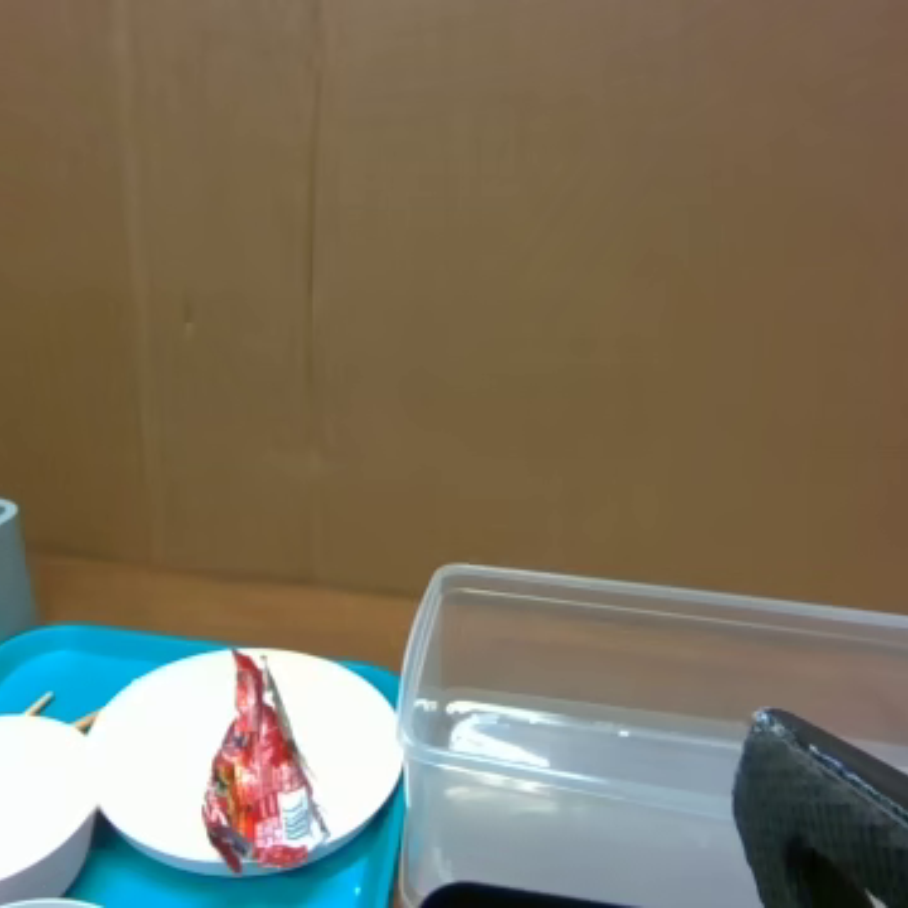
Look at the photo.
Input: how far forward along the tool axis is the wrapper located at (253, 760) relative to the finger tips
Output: Around 26.1 centimetres to go.
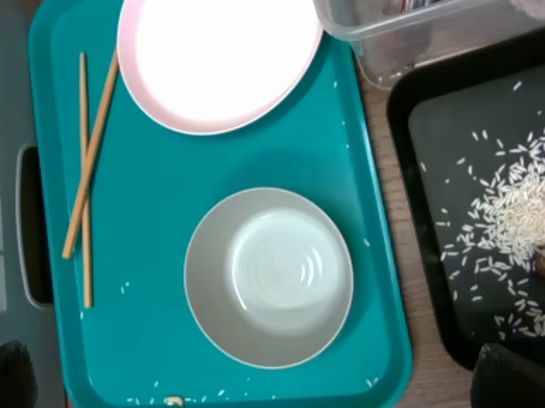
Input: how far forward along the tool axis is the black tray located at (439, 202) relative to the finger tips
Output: Around 20.7 centimetres to go.
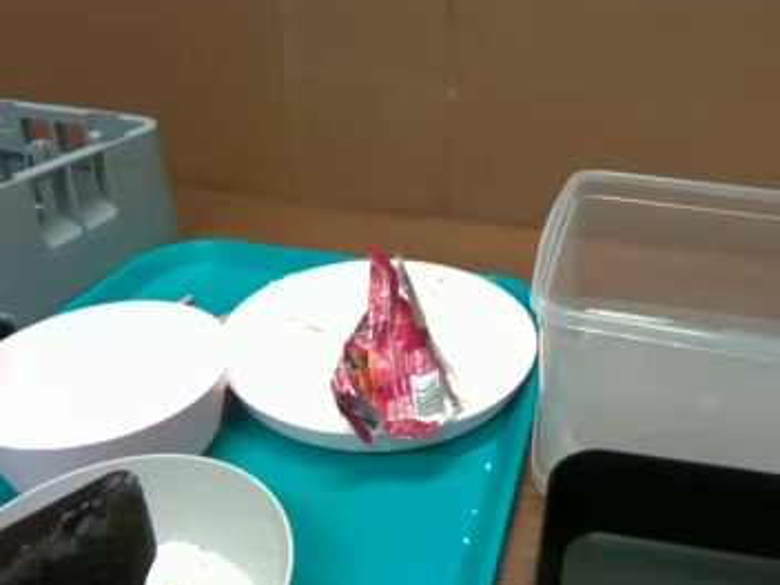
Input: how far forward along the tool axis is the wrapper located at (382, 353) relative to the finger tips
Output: Around 25.4 centimetres to go.
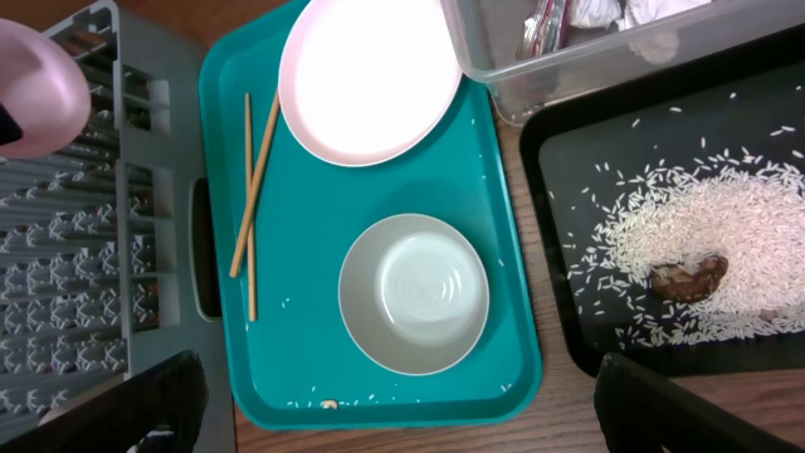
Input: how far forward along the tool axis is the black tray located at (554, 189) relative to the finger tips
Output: Around 22.3 centimetres to go.
